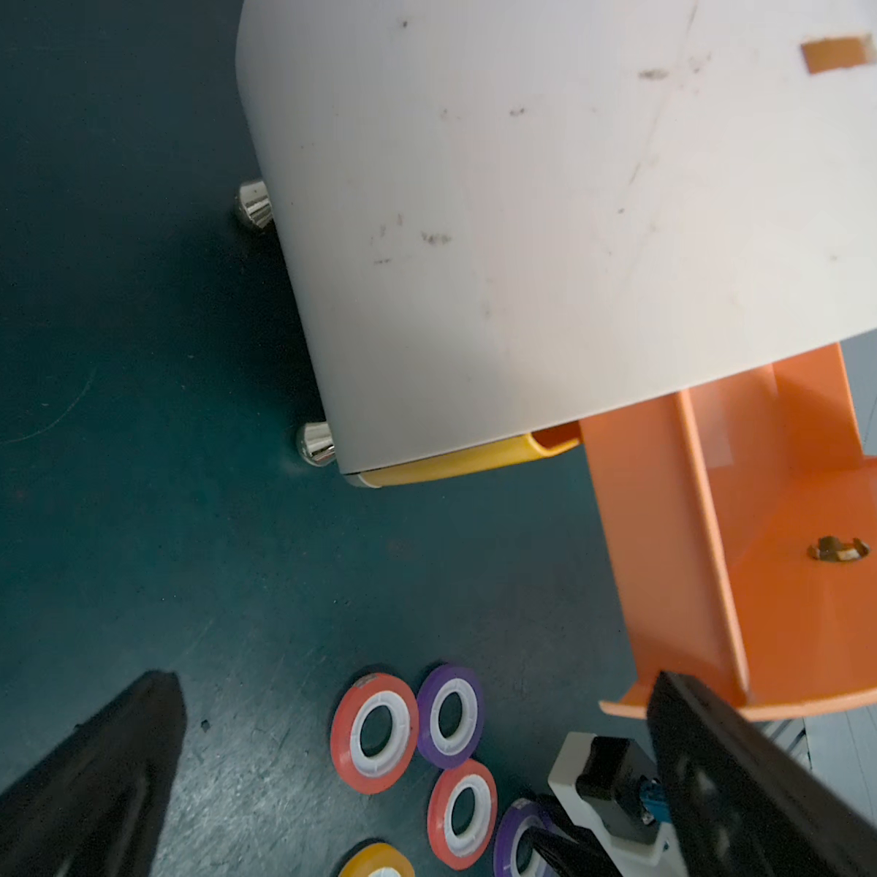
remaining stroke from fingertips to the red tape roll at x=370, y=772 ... 94mm
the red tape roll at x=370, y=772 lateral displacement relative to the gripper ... left 26mm
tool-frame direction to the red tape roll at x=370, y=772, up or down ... down
